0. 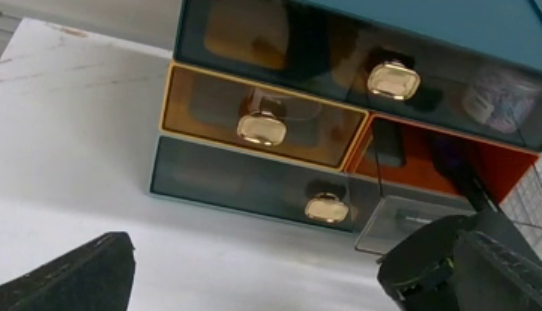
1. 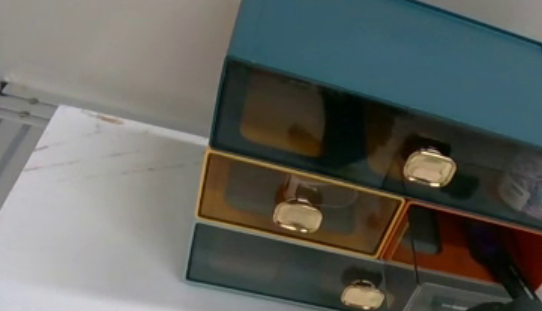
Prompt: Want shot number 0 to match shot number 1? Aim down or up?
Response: up

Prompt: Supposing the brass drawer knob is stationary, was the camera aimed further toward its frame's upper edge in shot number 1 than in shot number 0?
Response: yes

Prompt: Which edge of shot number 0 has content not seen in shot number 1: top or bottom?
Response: bottom

